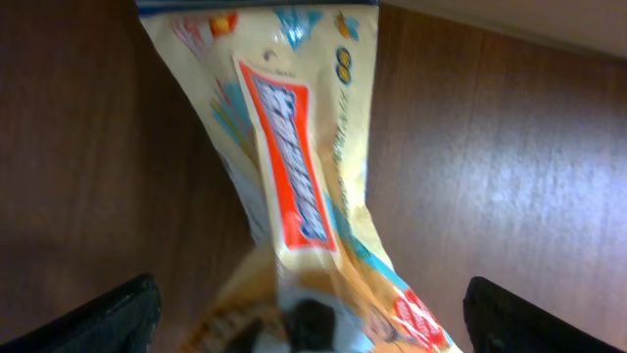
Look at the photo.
end effector to the yellow snack pouch at column 268, row 60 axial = 0.07 m.
offset from gripper axis to the yellow snack pouch at column 268, row 60 = 0.02 m left and 0.06 m up.
